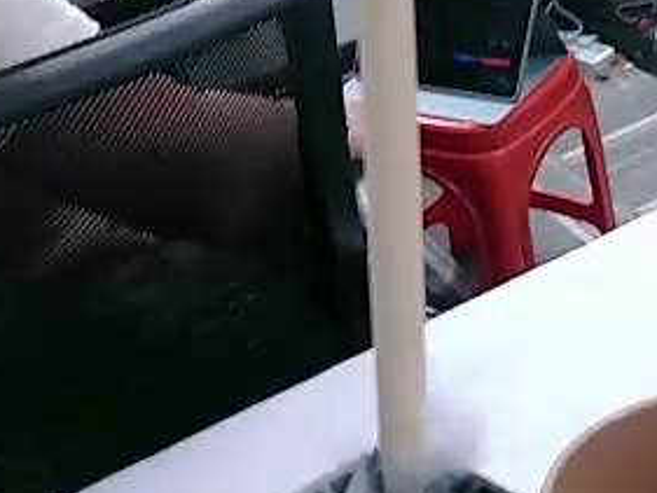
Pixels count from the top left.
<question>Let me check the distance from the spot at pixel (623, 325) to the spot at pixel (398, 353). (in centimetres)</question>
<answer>About 45.9 centimetres.</answer>
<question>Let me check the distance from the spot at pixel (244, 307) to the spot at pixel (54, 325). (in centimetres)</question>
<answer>About 13.2 centimetres.</answer>
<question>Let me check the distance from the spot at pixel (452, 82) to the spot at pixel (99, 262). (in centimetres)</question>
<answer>About 96.9 centimetres.</answer>
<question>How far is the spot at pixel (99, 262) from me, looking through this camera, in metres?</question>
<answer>About 0.723 metres.</answer>
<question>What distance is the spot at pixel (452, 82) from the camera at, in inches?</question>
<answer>About 62.8 inches.</answer>
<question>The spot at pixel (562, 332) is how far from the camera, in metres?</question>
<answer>About 0.562 metres.</answer>
